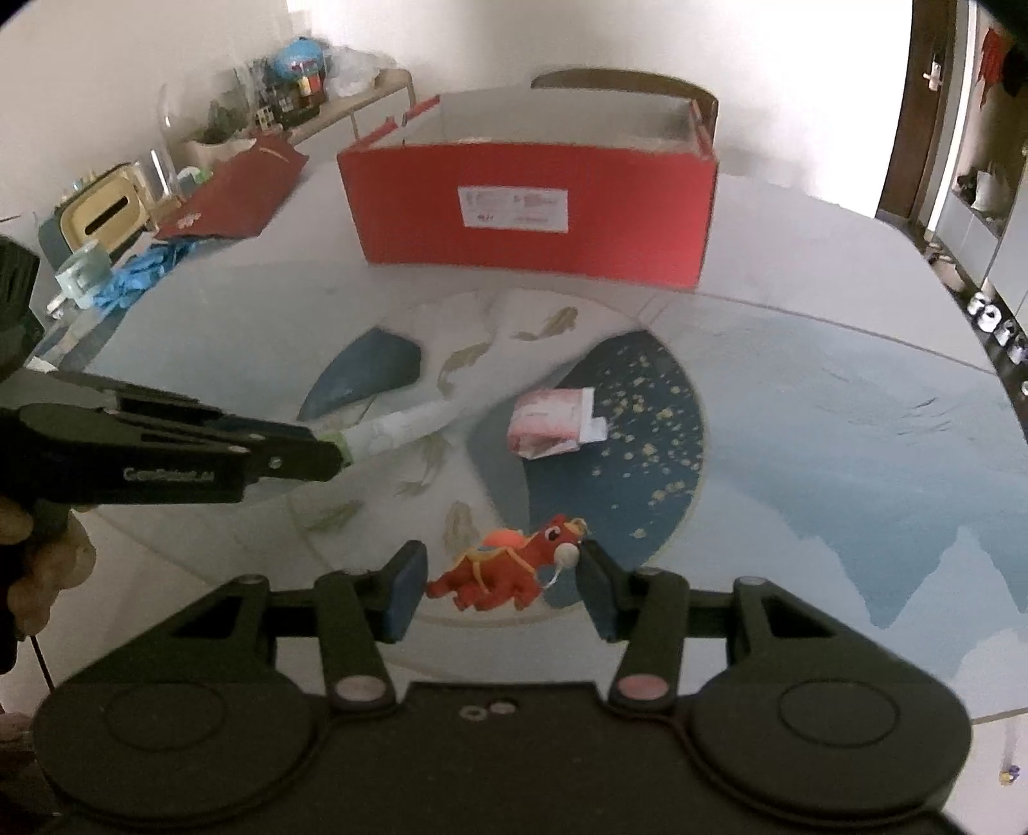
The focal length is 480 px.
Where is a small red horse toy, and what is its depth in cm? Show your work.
Pixel: (494, 572)
Endpoints: (456, 606), (581, 519)
Size in pixels = sqrt((581 - 456)^2 + (606 - 519)^2) = 152 px
Actual size ≈ 4.8 cm
Depth = focal length * actual size / size in pixels = 480 * 4.8 / 152 = 15.2 cm
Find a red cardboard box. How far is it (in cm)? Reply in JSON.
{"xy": [597, 184], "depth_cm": 28.2}
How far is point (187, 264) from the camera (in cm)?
47.5
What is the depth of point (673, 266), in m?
0.32
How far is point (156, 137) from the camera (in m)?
0.62
